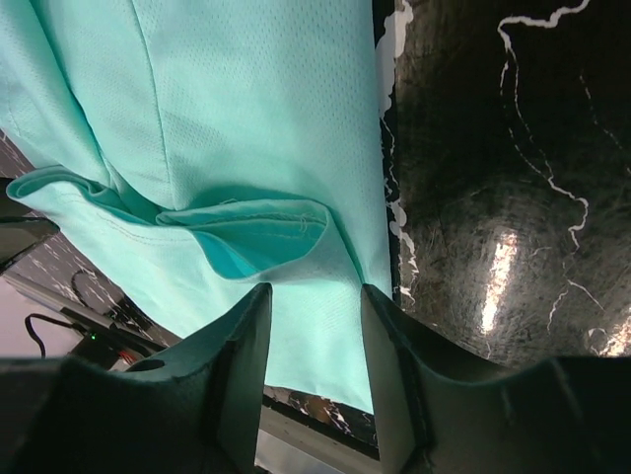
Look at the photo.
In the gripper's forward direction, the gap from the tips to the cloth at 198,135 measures 4.5 centimetres.
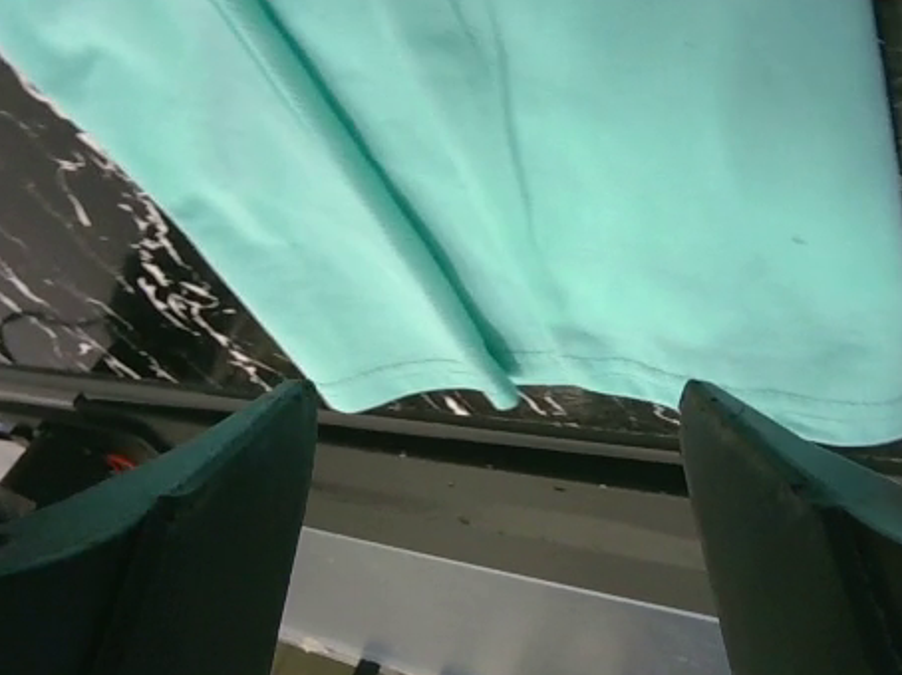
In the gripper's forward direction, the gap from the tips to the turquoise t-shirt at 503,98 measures 7.8 centimetres.
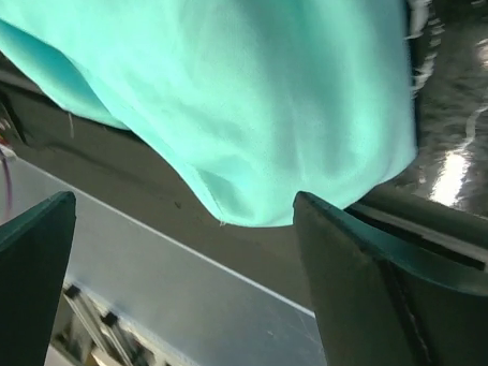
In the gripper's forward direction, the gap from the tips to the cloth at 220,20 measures 6.1 centimetres.
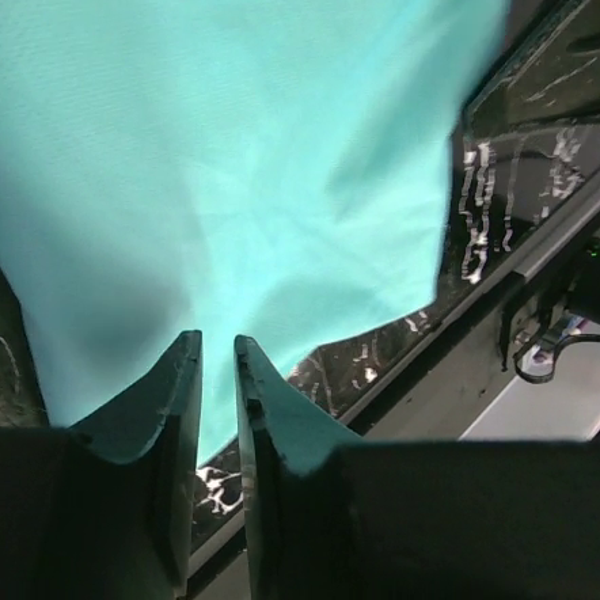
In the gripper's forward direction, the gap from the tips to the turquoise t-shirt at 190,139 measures 4.7 centimetres.
